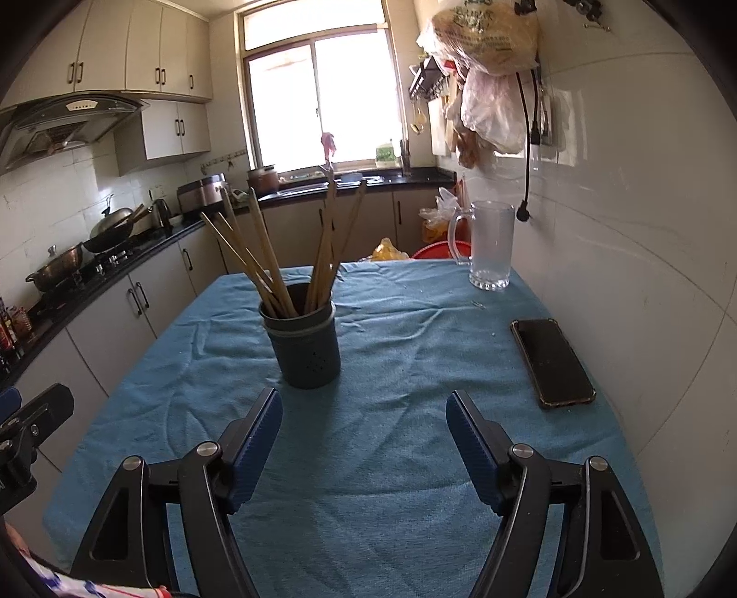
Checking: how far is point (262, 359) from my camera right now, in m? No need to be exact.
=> 0.38 m, roughly.
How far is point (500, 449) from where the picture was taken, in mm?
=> Maybe 73 mm.
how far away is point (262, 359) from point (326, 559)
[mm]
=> Straight line: 280 mm.
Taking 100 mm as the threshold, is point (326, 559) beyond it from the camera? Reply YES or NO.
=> YES
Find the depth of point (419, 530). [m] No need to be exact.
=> Roughly 0.17 m.
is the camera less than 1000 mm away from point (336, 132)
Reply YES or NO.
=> NO
